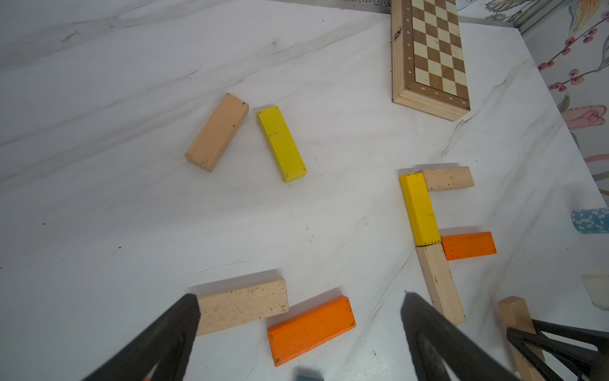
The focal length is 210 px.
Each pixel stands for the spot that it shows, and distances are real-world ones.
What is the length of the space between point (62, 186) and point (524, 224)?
60.5cm

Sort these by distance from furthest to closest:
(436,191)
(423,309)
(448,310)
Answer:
1. (436,191)
2. (448,310)
3. (423,309)

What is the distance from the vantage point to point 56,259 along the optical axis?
0.618ft

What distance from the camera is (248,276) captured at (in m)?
0.223

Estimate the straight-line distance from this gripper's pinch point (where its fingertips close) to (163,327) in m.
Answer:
0.052

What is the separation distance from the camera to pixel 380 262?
10.38 inches

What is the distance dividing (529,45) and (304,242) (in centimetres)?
75.2

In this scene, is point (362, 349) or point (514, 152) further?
point (514, 152)

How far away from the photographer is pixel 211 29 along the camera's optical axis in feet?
0.950

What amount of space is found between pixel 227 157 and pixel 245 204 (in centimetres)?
5.5

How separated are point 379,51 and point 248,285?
38.7 centimetres

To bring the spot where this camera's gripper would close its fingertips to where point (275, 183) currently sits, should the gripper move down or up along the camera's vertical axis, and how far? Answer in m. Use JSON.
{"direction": "up", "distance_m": 0.053}

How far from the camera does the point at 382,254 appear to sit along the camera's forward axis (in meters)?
0.266

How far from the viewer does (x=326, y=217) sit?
10.24 inches

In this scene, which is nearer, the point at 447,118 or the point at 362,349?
the point at 362,349

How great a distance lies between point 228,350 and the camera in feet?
0.664

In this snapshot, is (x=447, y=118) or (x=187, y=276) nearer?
(x=187, y=276)

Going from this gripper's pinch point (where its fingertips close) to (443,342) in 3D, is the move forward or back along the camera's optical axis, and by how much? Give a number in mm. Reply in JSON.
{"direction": "back", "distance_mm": 25}

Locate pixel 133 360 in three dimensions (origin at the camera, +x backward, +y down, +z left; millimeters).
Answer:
(-61, 47, 48)

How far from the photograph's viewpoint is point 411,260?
27.6 cm

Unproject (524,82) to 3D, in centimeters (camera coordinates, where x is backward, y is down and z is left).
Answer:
(-44.6, -20.2, -46.6)

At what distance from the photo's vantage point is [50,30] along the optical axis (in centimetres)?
23.7

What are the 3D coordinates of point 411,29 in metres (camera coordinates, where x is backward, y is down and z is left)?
(-0.351, -0.241, -0.181)

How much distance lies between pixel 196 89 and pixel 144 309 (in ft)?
0.743

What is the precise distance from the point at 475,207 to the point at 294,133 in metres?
0.294

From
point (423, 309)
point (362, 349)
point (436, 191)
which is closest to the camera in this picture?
point (423, 309)

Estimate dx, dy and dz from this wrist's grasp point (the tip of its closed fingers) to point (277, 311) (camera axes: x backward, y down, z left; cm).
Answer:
(-11.4, 6.5, 2.3)
